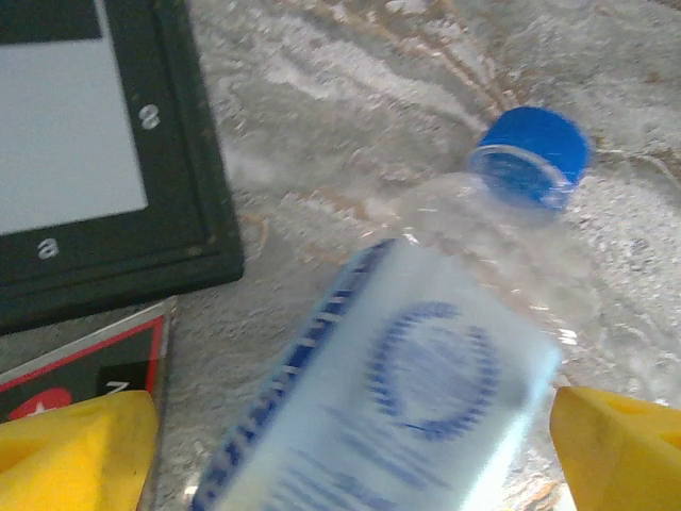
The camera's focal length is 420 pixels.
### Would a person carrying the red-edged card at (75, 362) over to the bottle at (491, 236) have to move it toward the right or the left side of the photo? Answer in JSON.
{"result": "right"}

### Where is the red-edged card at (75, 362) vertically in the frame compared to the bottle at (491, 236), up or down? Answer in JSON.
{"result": "down"}

